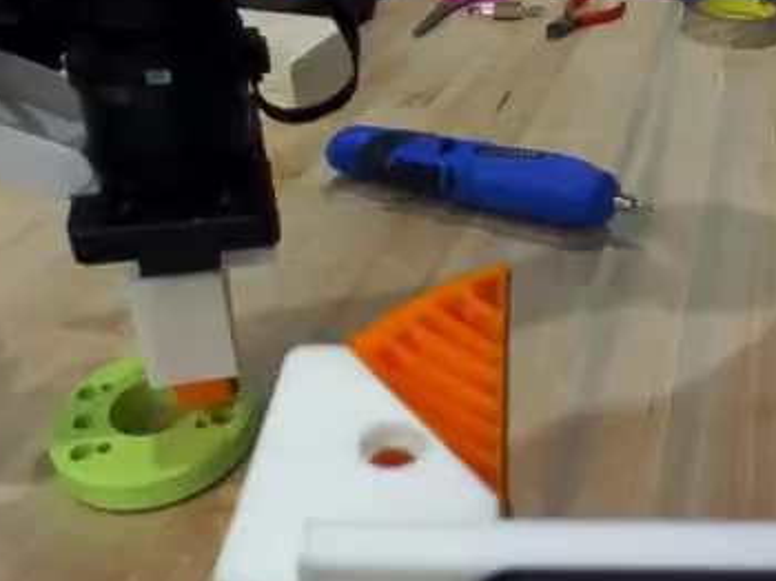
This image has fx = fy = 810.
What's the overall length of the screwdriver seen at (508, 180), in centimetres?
21cm

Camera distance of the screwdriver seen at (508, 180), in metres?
0.51m

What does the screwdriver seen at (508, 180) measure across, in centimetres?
4cm

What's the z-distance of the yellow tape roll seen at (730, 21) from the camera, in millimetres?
793mm

